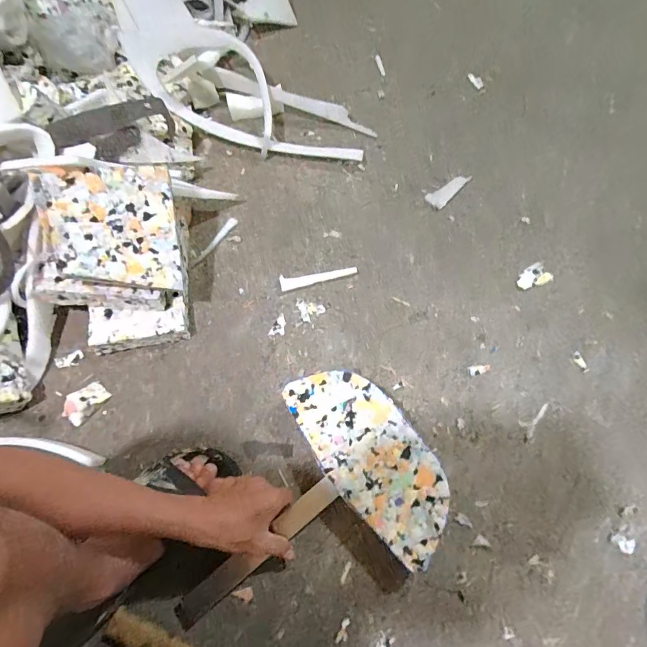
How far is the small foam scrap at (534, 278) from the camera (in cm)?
67.6
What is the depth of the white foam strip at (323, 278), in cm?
67.9
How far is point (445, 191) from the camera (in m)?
0.734
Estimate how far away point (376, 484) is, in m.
0.522
